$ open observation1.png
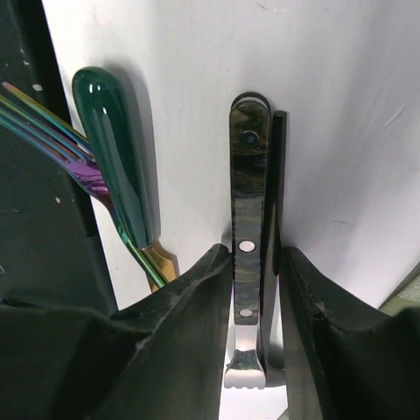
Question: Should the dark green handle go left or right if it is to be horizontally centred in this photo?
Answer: right

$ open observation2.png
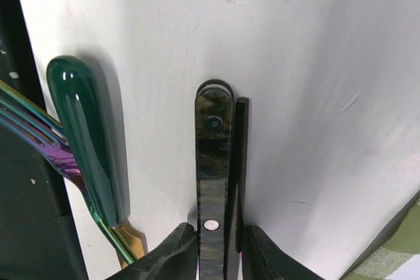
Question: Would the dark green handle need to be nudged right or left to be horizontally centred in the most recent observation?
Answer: right

